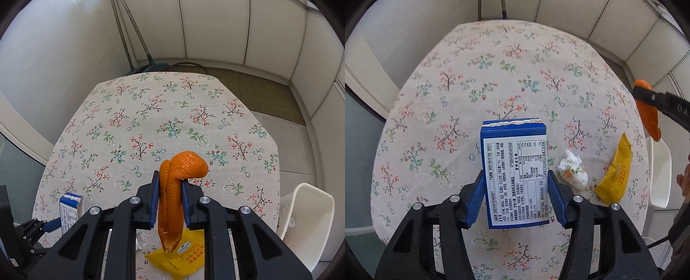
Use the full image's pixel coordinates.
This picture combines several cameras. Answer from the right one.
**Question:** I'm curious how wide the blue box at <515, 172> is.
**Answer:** 5.3 centimetres

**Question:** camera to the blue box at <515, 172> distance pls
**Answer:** 10.7 centimetres

